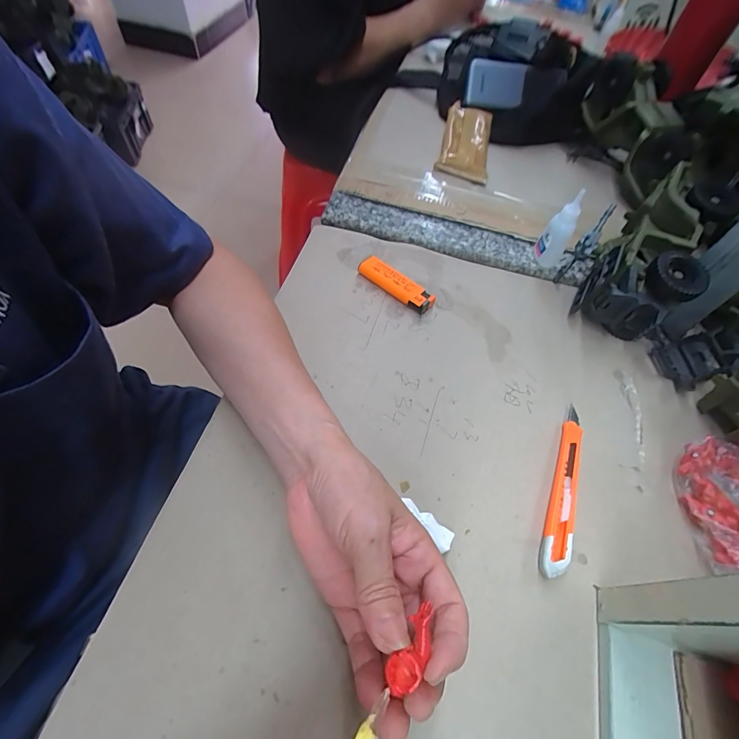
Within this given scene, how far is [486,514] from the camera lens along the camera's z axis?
284 millimetres

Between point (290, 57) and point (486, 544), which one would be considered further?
point (290, 57)

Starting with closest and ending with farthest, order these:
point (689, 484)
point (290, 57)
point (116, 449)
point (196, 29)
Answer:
point (689, 484), point (116, 449), point (290, 57), point (196, 29)

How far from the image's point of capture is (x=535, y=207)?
18.25 inches

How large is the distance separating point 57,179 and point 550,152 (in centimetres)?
54.8

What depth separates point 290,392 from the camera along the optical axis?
26.0cm

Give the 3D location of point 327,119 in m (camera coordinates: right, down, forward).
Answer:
(-0.079, -0.473, 0.741)

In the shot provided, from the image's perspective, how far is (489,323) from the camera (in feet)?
1.25

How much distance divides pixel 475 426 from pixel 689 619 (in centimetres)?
16.6

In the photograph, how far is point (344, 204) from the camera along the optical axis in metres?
0.44

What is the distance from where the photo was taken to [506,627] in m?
0.25

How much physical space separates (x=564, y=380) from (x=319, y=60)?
0.67 meters

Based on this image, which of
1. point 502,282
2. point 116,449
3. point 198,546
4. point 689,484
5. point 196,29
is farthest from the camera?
point 196,29

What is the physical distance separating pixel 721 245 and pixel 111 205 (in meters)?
0.45

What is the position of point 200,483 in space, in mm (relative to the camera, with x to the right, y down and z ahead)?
(-120, 81, 278)

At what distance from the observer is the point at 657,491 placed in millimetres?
304

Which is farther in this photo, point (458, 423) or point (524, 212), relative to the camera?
point (524, 212)

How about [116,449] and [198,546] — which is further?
[116,449]

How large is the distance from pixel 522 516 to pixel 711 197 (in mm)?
353

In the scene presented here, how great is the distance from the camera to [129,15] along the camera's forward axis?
1.90m

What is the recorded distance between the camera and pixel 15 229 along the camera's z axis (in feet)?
0.63

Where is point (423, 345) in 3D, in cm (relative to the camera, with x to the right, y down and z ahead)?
(5.0, -2.2, 36.1)

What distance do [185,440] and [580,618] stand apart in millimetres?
395
